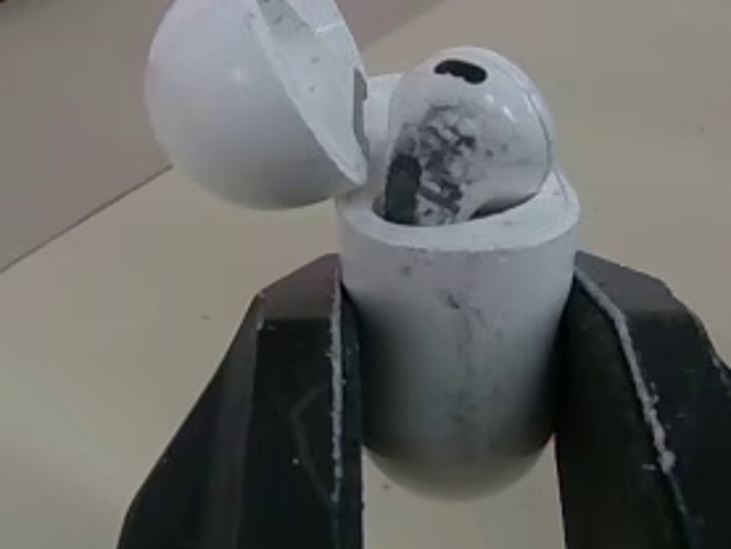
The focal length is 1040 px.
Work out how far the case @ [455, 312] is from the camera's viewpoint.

~0.081 m

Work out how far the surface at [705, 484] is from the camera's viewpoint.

~0.066 m

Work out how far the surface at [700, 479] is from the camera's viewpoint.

~0.066 m

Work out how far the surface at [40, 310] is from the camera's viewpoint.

~0.296 m

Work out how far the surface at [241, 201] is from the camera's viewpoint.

~0.083 m

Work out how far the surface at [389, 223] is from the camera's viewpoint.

~0.081 m

